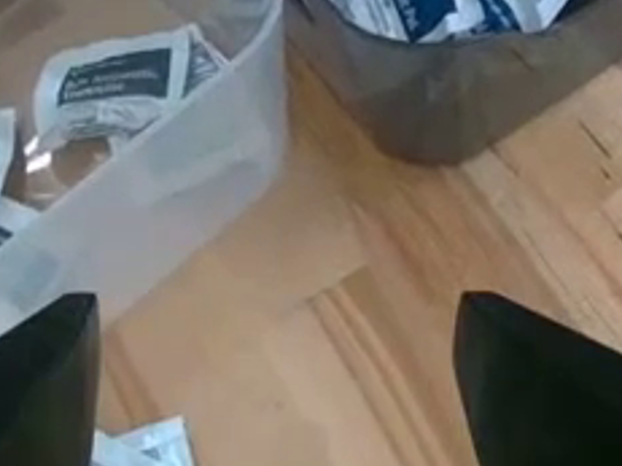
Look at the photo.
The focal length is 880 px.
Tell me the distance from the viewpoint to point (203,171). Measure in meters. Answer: ~0.229 m
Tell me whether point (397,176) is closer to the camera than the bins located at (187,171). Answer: nope
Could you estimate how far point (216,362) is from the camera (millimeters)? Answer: ~254 mm
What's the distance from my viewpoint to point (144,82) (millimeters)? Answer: ~271 mm
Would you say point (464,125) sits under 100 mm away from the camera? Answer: nope
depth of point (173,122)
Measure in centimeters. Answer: ~19.4 cm
